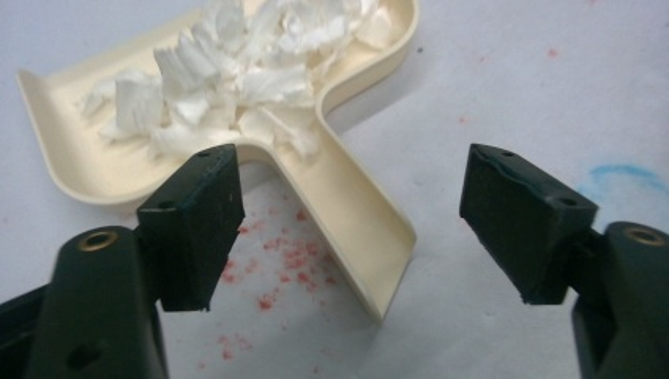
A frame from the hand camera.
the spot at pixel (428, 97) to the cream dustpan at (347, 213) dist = 2.7 inches
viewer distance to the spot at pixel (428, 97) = 6.3 inches
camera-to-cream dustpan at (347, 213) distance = 5.5 inches
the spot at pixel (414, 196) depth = 5.5 inches
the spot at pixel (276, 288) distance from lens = 5.1 inches
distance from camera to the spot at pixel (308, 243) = 5.3 inches
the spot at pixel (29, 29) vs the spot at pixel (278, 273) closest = The spot at pixel (278, 273)
